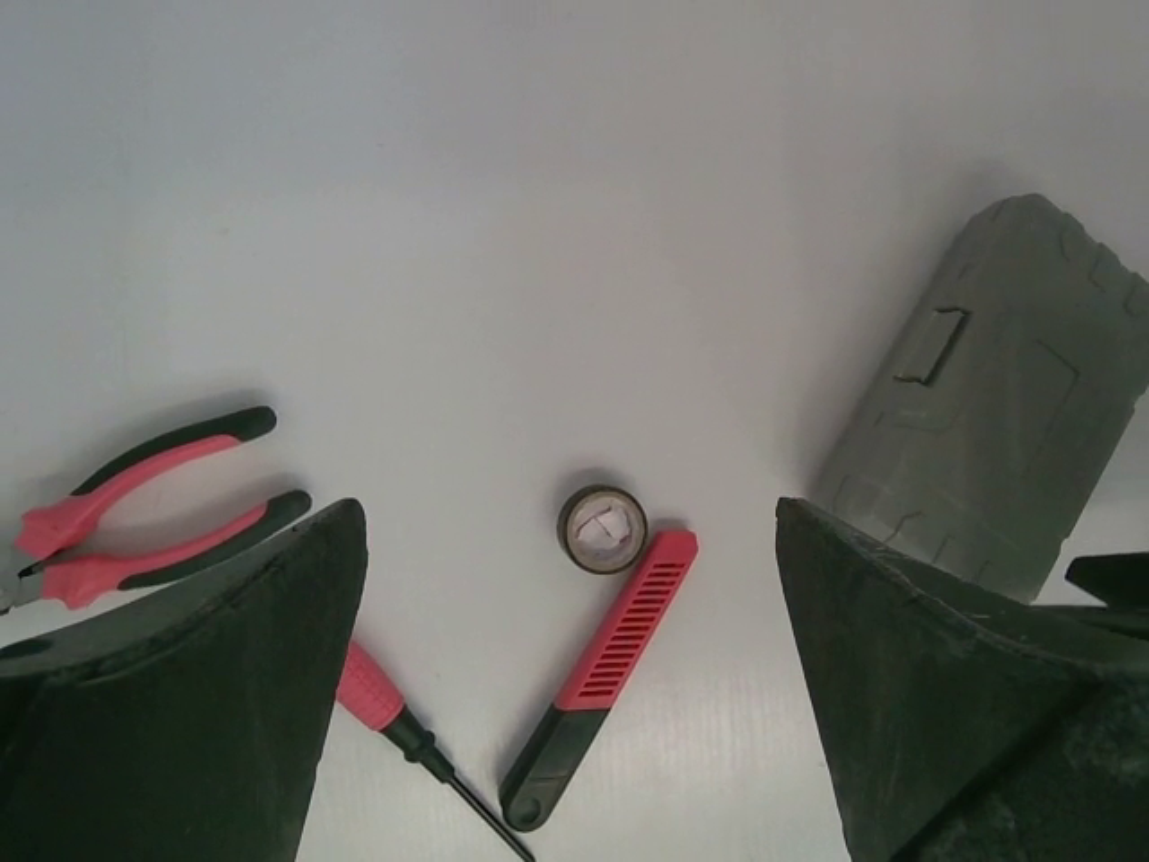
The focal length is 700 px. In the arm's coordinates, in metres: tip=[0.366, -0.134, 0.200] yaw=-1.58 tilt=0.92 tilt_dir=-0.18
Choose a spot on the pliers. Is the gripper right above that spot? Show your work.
Pliers: pixel (69, 525)
Spot straight below the gripper: (491, 482)
Error right in the picture ≈ -0.171 m
Error up in the picture ≈ -0.013 m
Picture right, in the arm's axes = (cos(yaw), sin(yaw)) = (cos(-1.58), sin(-1.58)) = (-0.009, -1.000)
Picture up, in the arm's axes = (-sin(yaw), cos(yaw)) = (1.000, -0.009)
Move = error right · picture right + error up · picture up = -0.171 · (-0.009, -1.000) + (-0.013) · (1.000, -0.009) = (-0.011, 0.171) m
Goal = tip + move = (0.366, -0.134) + (-0.011, 0.171) = (0.355, 0.037) m
Length of the move = √((-0.011)² + 0.171²) = 0.171 m
Lined up (within 0.02 m)? 0.171 ≥ 0.02, so no
